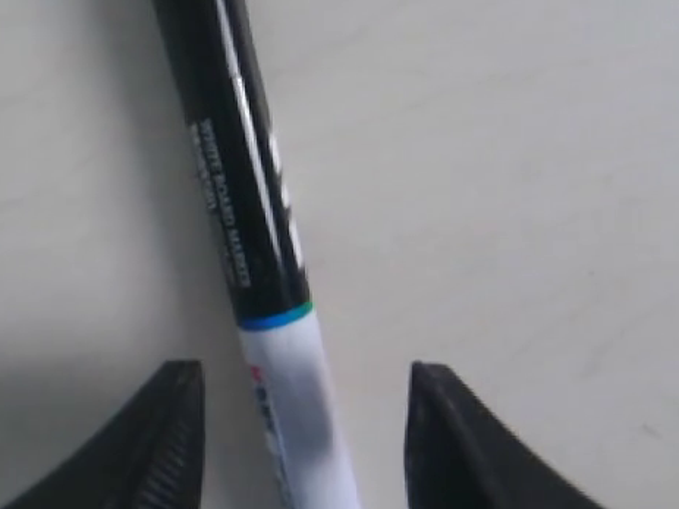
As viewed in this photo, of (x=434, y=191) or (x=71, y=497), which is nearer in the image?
(x=71, y=497)

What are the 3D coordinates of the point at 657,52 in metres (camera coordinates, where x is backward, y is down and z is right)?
(-0.135, -0.037, 0.058)

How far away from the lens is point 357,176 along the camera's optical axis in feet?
0.45

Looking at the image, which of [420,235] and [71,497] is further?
[420,235]

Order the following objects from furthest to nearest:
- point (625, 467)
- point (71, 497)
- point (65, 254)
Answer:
point (625, 467), point (65, 254), point (71, 497)

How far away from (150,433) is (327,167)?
2.48 inches

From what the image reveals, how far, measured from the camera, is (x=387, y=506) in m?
0.16

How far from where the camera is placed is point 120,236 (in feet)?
0.44

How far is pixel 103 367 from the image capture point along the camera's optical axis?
14.2cm

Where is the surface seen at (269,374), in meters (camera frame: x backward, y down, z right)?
(-0.133, 0.022, -0.013)

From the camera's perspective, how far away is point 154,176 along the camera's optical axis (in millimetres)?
132

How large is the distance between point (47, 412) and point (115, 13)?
7.9cm

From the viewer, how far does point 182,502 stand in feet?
0.33

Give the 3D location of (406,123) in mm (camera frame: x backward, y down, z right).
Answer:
(-134, -24, 13)

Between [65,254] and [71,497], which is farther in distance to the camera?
[65,254]

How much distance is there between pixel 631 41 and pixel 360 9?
50mm

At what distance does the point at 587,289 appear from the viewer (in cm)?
14.7

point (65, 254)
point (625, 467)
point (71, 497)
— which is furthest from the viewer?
point (625, 467)

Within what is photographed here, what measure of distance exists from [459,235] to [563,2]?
0.05 metres

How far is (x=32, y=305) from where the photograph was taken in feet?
0.45

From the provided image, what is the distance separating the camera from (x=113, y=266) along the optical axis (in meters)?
0.14

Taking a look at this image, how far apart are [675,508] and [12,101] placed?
15.9cm

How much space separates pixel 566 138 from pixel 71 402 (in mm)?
109
